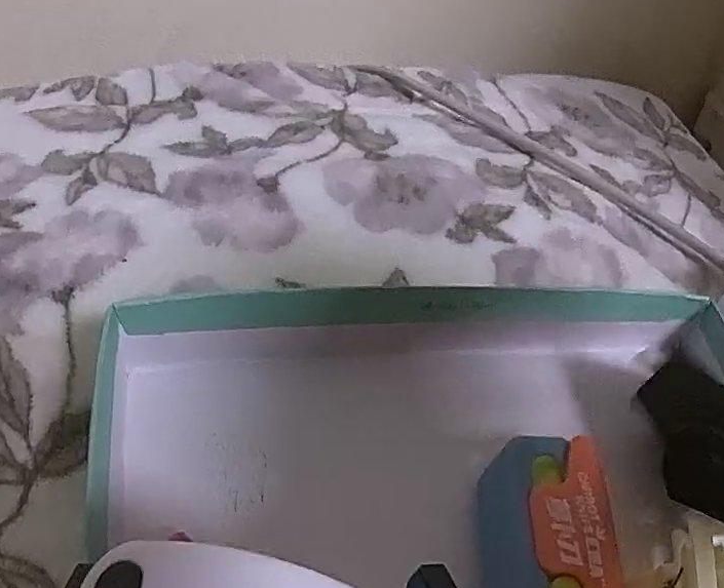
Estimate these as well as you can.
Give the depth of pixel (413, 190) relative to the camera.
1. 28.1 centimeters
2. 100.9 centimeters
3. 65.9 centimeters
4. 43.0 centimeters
1
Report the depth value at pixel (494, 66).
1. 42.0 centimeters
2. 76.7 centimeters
1
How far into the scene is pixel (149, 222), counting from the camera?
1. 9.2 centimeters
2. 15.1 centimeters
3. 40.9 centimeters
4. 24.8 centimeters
4
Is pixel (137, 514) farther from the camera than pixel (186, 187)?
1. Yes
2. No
2
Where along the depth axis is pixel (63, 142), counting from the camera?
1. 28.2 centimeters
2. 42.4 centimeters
1
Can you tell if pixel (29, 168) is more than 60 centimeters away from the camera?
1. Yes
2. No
2
